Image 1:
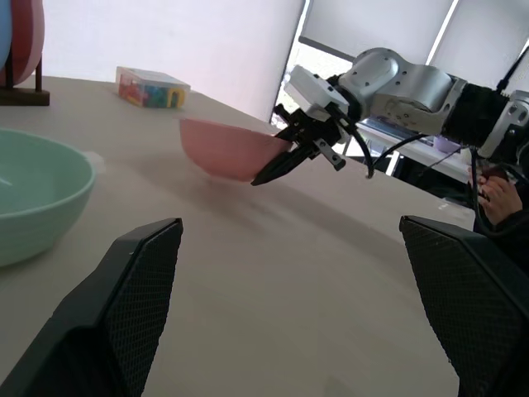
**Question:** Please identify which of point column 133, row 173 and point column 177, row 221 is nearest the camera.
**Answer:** point column 177, row 221

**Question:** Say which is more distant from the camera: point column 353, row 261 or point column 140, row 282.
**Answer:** point column 353, row 261

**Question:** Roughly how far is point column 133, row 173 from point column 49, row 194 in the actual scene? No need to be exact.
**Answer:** approx. 5 inches

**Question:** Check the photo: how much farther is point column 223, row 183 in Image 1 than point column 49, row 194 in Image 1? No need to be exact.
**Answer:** approx. 6 inches

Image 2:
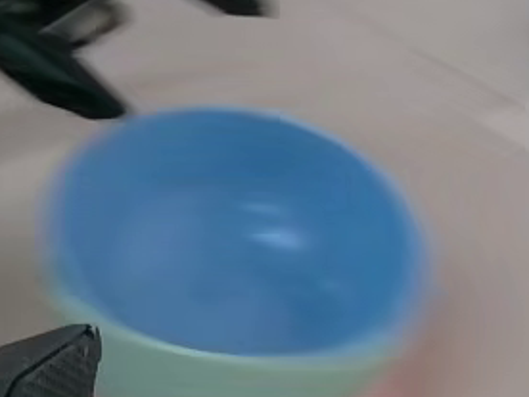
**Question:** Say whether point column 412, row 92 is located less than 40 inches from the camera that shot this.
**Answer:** yep

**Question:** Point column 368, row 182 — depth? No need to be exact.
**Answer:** approx. 11 inches

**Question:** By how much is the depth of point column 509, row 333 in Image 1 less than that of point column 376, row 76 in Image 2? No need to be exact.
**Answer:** 18 inches

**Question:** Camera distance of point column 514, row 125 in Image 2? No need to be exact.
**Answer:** approx. 18 inches

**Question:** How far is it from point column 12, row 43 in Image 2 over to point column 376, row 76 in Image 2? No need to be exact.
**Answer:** approx. 11 inches

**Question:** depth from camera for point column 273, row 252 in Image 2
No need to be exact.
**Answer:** approx. 12 inches

